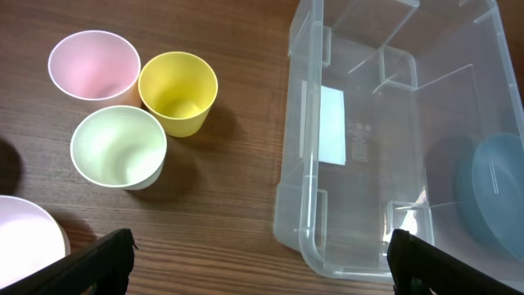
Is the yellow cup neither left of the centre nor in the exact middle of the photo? no
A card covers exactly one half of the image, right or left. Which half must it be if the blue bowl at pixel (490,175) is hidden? right
